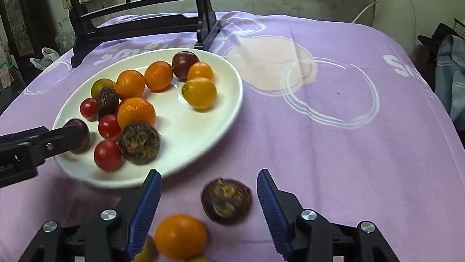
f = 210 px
Operator: Rotating the picture 90 degrees counterclockwise, which would sit farther right, the yellow fruit near (198, 91) or the orange near (181, 236)?
Robot: the orange
Operator: Scanning the photo bottom row first and moving up, which gets encountered earlier, the dark brown fruit near (226, 200) or the yellow fruit near (198, 91)?
Robot: the dark brown fruit
